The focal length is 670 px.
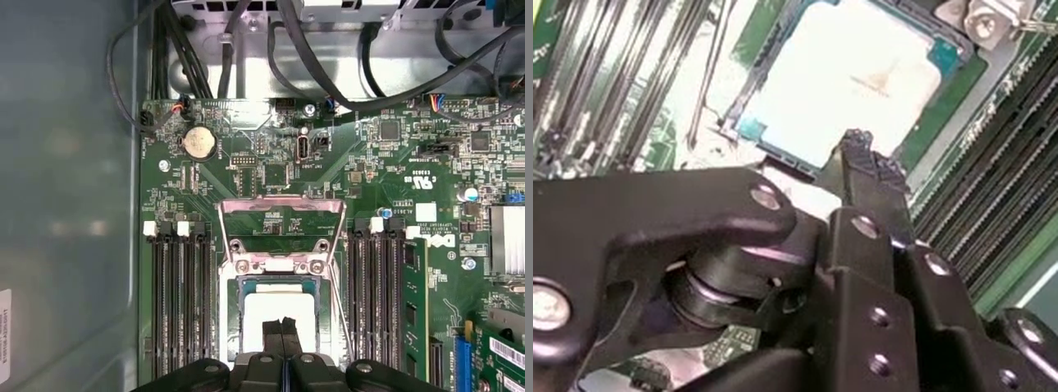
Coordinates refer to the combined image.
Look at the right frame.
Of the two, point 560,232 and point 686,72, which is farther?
point 686,72

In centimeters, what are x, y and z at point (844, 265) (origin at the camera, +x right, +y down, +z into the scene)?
(0.8, 1.1, 10.3)

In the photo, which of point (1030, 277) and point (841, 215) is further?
point (1030, 277)

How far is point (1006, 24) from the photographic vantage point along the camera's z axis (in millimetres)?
182

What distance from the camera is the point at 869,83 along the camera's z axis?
0.611 ft

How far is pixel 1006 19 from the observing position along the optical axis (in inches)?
7.16

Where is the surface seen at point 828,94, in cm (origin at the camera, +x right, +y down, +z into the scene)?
(0.9, -2.8, 18.8)

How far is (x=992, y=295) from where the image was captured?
0.231 m

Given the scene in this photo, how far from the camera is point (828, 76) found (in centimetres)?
18.5

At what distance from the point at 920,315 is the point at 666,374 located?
0.555 ft

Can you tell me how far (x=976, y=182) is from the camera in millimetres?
211

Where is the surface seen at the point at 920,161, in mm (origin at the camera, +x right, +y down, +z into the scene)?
(38, -10, 207)

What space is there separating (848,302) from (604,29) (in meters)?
0.127

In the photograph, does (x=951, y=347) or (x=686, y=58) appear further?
(x=686, y=58)

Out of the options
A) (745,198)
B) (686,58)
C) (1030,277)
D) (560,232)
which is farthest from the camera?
(1030,277)

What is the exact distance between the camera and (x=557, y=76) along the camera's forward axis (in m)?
0.191

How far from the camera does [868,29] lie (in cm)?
17.9

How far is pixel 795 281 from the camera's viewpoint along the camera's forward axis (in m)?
0.112

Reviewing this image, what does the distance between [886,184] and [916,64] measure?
1.97 inches

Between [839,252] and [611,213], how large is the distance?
0.037 m

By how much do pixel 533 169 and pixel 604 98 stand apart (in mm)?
29

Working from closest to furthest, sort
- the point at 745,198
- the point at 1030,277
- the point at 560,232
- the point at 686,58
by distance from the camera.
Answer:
the point at 560,232 < the point at 745,198 < the point at 686,58 < the point at 1030,277

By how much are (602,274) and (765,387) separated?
0.078 feet
